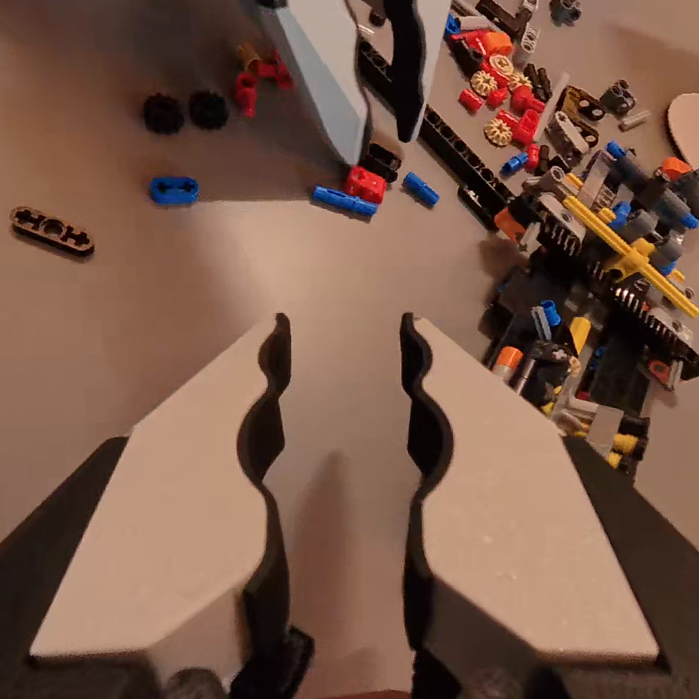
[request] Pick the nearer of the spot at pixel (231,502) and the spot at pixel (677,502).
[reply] the spot at pixel (231,502)
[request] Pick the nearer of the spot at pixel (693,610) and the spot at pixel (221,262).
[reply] the spot at pixel (693,610)
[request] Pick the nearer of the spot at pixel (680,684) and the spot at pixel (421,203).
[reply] the spot at pixel (680,684)
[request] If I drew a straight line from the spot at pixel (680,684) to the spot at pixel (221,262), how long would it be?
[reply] 16.5 cm
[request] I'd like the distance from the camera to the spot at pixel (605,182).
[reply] 26.5 cm
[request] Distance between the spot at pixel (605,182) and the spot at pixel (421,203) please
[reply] 9.6 cm
